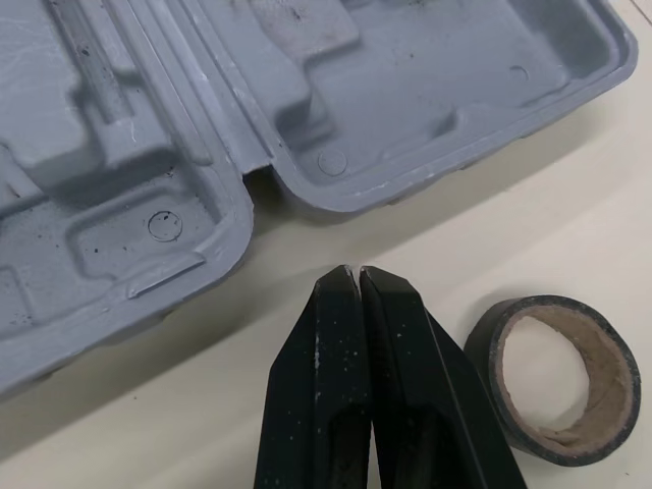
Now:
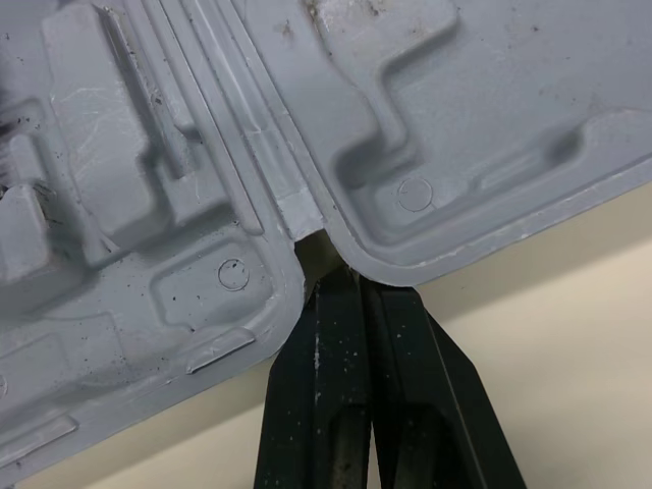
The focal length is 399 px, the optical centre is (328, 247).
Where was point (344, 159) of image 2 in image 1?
moved
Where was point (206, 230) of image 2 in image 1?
moved
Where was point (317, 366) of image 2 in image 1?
on the gripper
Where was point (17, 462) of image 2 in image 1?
out of view
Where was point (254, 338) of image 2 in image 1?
moved
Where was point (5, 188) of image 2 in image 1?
out of view
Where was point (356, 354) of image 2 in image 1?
on the gripper
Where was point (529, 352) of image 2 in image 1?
out of view
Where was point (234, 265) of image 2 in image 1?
moved
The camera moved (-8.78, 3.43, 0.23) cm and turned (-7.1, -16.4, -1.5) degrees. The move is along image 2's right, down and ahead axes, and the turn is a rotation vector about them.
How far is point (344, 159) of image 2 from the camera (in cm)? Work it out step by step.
Same point in image 1: it moved, so can't triangulate
Depth ≈ 8.7 cm
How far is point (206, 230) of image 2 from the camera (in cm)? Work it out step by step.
Same point in image 1: it moved, so can't triangulate
Depth ≈ 9.7 cm
